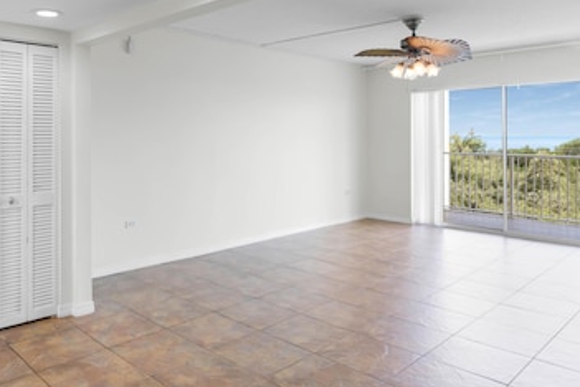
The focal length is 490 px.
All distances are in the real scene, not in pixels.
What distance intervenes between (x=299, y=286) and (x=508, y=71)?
430 centimetres

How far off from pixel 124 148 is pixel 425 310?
311 cm

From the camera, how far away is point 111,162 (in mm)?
4711

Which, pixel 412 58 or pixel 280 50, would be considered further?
pixel 280 50

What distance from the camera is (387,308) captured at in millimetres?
4352

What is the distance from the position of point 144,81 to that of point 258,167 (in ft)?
6.69

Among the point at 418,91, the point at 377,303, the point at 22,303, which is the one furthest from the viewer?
the point at 418,91

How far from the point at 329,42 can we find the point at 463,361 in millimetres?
3807

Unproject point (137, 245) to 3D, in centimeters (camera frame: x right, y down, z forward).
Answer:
(-161, 54, 507)

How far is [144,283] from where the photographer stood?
4.64m

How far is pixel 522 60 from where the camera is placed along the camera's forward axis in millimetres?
6826

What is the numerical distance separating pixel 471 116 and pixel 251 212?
406cm

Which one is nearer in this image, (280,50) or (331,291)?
(331,291)

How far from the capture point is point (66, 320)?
3773 millimetres

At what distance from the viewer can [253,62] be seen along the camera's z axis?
20.2ft

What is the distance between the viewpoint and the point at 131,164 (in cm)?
488

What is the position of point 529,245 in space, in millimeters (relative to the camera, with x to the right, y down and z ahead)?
(2886, 594, 6765)

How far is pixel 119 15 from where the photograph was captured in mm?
3198

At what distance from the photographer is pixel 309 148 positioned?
7.27 metres

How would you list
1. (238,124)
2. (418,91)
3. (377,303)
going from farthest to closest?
(418,91), (238,124), (377,303)

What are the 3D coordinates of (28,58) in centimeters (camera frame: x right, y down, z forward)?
(-199, -102, 341)

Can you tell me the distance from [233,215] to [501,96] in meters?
4.06

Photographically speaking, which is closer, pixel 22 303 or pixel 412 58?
pixel 22 303
